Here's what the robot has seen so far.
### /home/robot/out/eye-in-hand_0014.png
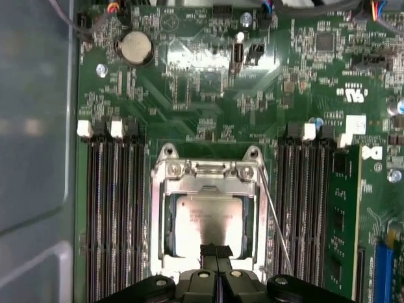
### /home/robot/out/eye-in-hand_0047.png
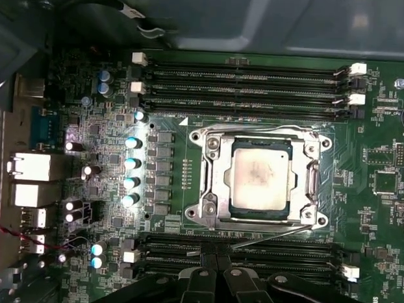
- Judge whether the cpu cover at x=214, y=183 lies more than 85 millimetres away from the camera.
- Yes
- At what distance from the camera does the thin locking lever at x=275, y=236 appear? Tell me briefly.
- About 184 millimetres from the camera.
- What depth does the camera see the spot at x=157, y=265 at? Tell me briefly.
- About 181 millimetres.
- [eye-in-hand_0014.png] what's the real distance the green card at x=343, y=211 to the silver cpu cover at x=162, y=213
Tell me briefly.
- Around 110 millimetres.
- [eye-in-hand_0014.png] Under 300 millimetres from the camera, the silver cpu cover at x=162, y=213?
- Yes
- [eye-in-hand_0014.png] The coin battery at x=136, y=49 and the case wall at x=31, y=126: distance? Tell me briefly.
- About 78 millimetres apart.
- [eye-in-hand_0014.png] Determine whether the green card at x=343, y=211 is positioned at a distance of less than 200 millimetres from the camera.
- Yes
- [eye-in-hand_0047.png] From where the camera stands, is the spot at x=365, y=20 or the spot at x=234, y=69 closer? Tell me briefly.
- The spot at x=365, y=20 sits closer.
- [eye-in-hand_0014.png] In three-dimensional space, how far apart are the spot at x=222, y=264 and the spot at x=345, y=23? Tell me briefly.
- Around 168 millimetres, point to point.
